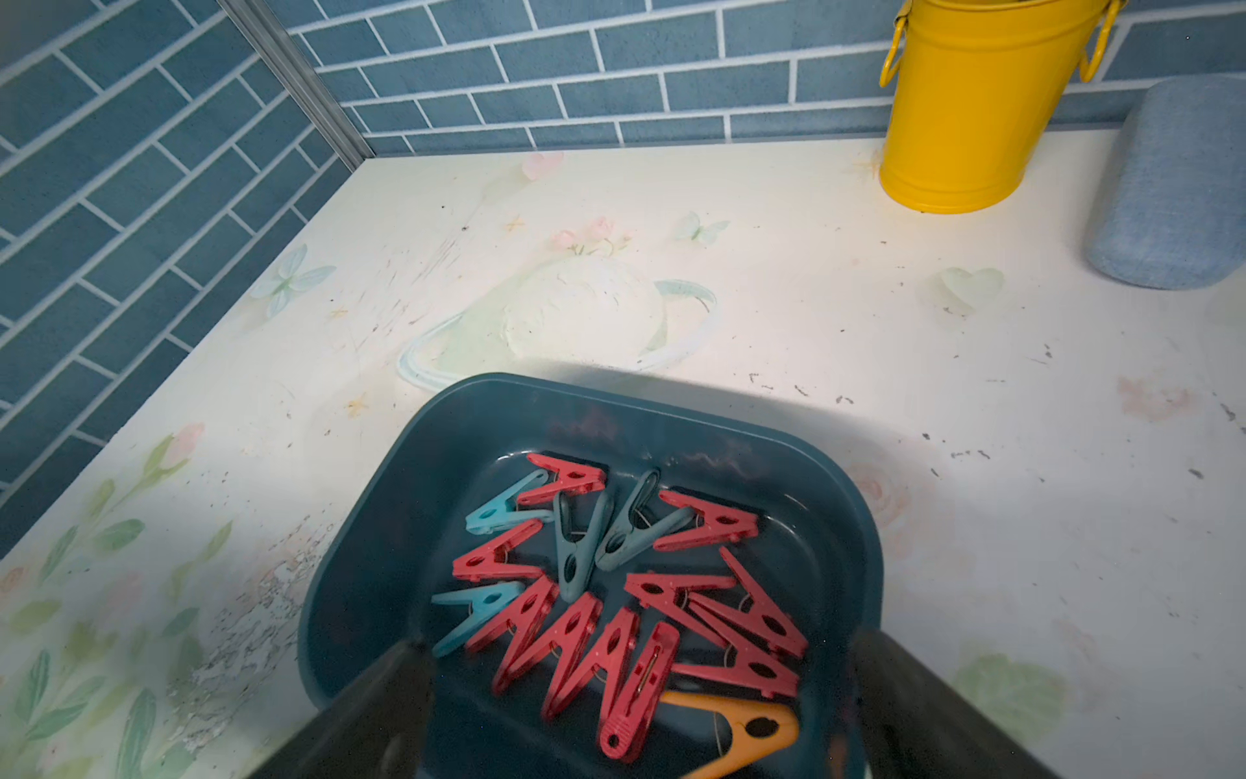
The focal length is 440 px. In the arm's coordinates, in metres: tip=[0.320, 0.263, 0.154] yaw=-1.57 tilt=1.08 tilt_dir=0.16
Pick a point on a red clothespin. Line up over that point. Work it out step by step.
Red clothespin: pixel (729, 523)
Spot straight below the gripper: (708, 691)
Error right in the image ≈ 0.017 m
Error up in the image ≈ 0.075 m
Image right, in the arm's axes = (cos(yaw), sin(yaw)) = (cos(-1.57), sin(-1.57)) = (0.001, -1.000)
Image up, in the arm's axes = (-sin(yaw), cos(yaw)) = (1.000, 0.001)
Move = error right × image right + error up × image up = 0.017 × (0.001, -1.000) + 0.075 × (1.000, 0.001) = (0.075, -0.017) m
Target = tip + move = (0.320, 0.263) + (0.075, -0.017) = (0.395, 0.246) m
Distance to move = √(0.075² + (-0.017)²) = 0.077 m
Lined up before moving (within 0.02 m)? 0.077 ≥ 0.02, so no
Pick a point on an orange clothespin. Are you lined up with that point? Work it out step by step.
Orange clothespin: pixel (763, 723)
Spot straight below the gripper: (708, 691)
Error right in the image ≈ 0.023 m
Error up in the image ≈ -0.011 m
Image right, in the arm's axes = (cos(yaw), sin(yaw)) = (cos(-1.57), sin(-1.57)) = (0.001, -1.000)
Image up, in the arm's axes = (-sin(yaw), cos(yaw)) = (1.000, 0.001)
Move = error right × image right + error up × image up = 0.023 × (0.001, -1.000) + (-0.011) × (1.000, 0.001) = (-0.011, -0.023) m
Target = tip + move = (0.320, 0.263) + (-0.011, -0.023) = (0.309, 0.240) m
Distance to move = √((-0.011)² + (-0.023)²) = 0.025 m
Lined up (within 0.02 m)? 0.025 ≥ 0.02, so no
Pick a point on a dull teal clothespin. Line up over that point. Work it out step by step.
Dull teal clothespin: pixel (487, 598)
Spot straight below the gripper: (708, 691)
Error right in the image ≈ -0.122 m
Error up in the image ≈ 0.041 m
Image right, in the arm's axes = (cos(yaw), sin(yaw)) = (cos(-1.57), sin(-1.57)) = (0.001, -1.000)
Image up, in the arm's axes = (-sin(yaw), cos(yaw)) = (1.000, 0.001)
Move = error right × image right + error up × image up = -0.122 × (0.001, -1.000) + 0.041 × (1.000, 0.001) = (0.041, 0.122) m
Target = tip + move = (0.320, 0.263) + (0.041, 0.122) = (0.361, 0.385) m
Distance to move = √(0.041² + 0.122²) = 0.129 m
Lined up before moving (within 0.02 m)? 0.129 ≥ 0.02, so no
